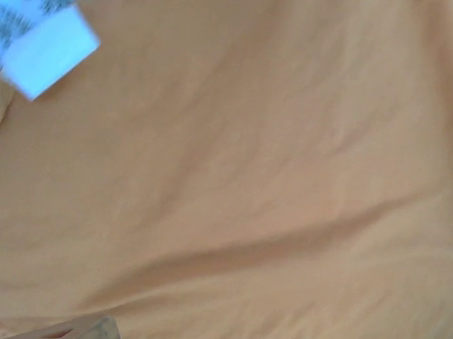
Input: From the viewpoint of the camera, is the t-shirt near (299, 170) to the right or left of the small white tag near (48, 49)?
Output: right
Input: Quick one: in the image, is the t-shirt near (299, 170) down or up from the small white tag near (48, 49)?
Output: down
Input: If a person carried the small white tag near (48, 49) to the t-shirt near (299, 170), would they be moving it farther from the camera or closer to the camera?
Output: farther
